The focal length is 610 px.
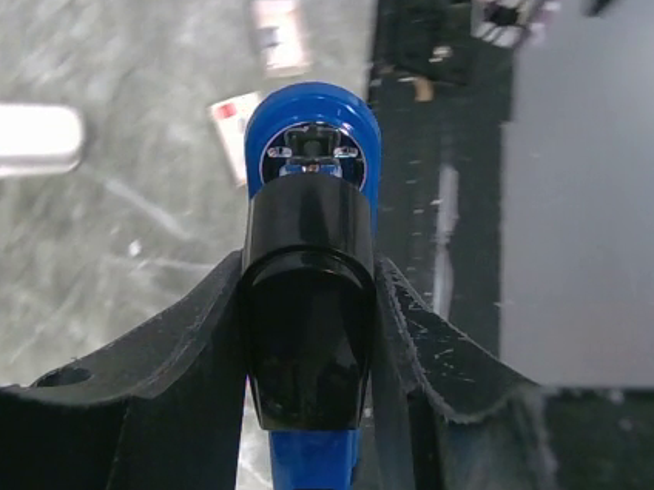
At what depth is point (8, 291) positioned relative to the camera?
1.079 ft

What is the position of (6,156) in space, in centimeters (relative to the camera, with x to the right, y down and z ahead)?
(-16.2, -4.5, 30.5)

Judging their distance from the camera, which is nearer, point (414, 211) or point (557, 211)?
point (414, 211)

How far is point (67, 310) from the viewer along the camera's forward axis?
0.338 meters

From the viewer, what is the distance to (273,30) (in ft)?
1.354

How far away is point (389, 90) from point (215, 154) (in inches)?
5.58

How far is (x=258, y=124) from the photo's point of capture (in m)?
0.157

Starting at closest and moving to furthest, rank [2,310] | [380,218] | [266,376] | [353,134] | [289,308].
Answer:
1. [266,376]
2. [289,308]
3. [353,134]
4. [2,310]
5. [380,218]

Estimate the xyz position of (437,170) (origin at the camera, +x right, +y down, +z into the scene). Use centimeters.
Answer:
(8.1, -5.5, 43.9)

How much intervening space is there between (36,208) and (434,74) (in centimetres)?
28.9

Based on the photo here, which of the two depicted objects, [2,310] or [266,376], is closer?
[266,376]

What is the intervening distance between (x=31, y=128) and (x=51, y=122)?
0.034ft

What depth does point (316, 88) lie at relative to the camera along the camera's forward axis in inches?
6.11

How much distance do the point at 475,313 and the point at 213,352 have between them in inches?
14.17

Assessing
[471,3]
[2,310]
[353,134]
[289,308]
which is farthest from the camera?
[471,3]

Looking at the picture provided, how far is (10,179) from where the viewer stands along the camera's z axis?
33.9 cm

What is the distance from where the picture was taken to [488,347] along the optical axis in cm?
42.5

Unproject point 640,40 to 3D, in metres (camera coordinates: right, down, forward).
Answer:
(0.301, -0.195, 0.555)

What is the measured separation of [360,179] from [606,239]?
39.7 cm

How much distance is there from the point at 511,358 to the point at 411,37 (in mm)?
247

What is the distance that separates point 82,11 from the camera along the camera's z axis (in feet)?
1.214

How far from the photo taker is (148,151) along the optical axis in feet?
1.212

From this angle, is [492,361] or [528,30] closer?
[492,361]
